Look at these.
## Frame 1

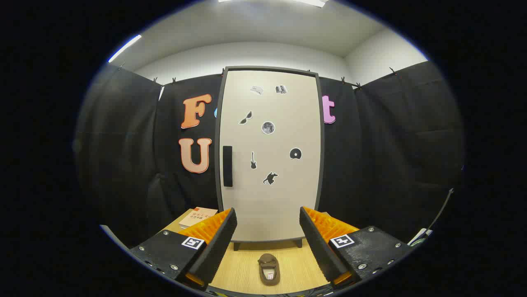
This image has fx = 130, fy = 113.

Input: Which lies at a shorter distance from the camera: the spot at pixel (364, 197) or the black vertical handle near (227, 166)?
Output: the black vertical handle near (227, 166)
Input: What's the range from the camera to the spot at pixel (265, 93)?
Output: 40.7cm
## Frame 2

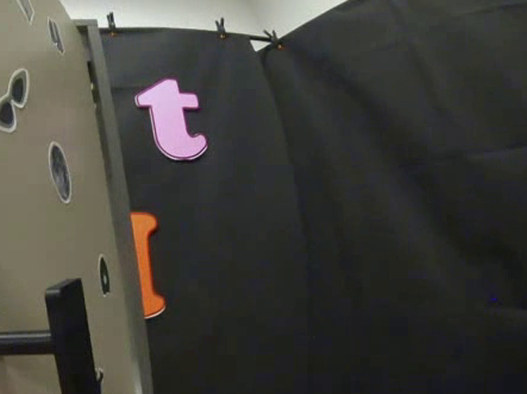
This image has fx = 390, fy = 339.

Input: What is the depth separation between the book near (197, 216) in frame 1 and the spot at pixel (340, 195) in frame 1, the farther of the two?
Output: 42.2cm
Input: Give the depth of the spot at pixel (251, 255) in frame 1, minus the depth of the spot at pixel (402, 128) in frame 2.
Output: -50.2cm
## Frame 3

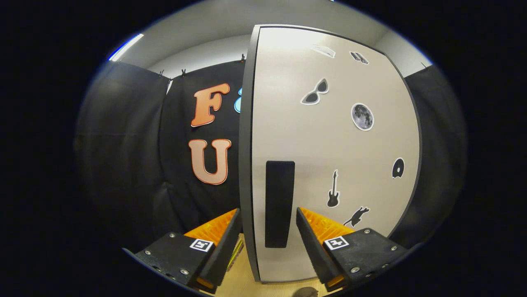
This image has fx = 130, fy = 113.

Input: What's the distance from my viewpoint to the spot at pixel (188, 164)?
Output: 76.4cm
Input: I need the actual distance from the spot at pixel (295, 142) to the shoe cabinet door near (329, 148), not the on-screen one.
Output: 4.7cm
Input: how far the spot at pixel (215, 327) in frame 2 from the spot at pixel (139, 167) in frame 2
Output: 51.0cm
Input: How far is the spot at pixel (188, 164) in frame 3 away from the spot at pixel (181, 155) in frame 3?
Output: 9.0cm
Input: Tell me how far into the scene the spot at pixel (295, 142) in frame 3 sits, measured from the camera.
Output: 16.6cm
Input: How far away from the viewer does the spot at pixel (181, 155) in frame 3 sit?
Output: 76.2cm
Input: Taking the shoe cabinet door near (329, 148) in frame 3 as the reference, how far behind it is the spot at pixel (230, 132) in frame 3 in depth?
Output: 55.2cm
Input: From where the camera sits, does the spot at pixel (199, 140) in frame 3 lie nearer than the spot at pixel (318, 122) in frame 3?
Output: no
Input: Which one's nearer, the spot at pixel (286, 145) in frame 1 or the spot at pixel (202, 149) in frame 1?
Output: the spot at pixel (286, 145) in frame 1
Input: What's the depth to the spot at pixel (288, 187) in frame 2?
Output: 115.5cm
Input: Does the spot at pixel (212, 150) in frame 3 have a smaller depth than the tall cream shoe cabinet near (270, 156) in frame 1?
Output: no
